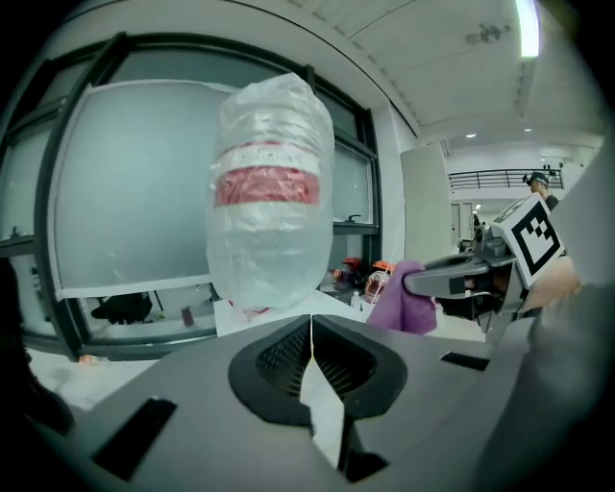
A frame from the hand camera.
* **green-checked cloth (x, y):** no green-checked cloth in view
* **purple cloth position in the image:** column 410, row 305
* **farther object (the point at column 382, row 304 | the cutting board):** not found
